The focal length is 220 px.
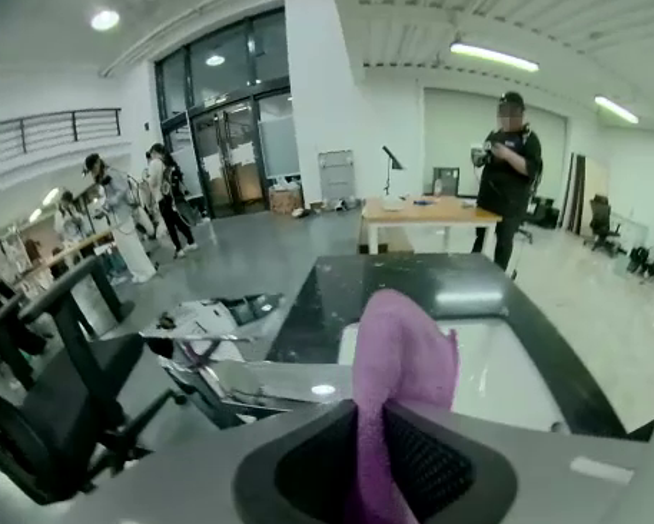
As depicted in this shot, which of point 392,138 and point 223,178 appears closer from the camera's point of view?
point 392,138

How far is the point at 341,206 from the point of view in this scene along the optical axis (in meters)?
4.146

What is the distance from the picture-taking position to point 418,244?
2.719 meters

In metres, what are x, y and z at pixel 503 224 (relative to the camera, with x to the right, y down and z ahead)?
(1.445, -0.373, 1.458)

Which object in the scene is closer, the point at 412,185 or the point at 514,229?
the point at 514,229

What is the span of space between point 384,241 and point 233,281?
69.93 inches

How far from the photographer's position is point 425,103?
3.440 metres

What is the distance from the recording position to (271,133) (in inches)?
170.72

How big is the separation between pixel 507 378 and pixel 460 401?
0.082 metres

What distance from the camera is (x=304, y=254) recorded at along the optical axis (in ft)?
8.403

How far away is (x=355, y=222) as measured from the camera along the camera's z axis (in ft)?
11.164

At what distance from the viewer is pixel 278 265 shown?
2.366 meters

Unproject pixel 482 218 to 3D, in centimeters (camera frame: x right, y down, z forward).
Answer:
(113.6, -36.5, 135.8)

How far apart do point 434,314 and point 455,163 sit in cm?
452.0

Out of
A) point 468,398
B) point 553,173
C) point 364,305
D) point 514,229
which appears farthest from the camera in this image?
point 553,173

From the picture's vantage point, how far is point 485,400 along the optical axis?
0.186 meters

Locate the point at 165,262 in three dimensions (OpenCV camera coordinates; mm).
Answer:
(-2378, -56, 2918)

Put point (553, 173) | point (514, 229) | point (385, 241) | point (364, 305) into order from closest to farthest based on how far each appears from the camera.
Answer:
point (364, 305) → point (514, 229) → point (385, 241) → point (553, 173)

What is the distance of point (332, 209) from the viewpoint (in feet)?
13.922

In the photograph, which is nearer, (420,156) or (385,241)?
(385,241)

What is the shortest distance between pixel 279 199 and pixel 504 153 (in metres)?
3.884

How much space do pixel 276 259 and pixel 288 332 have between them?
2.209 metres

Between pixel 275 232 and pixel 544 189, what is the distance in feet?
18.099
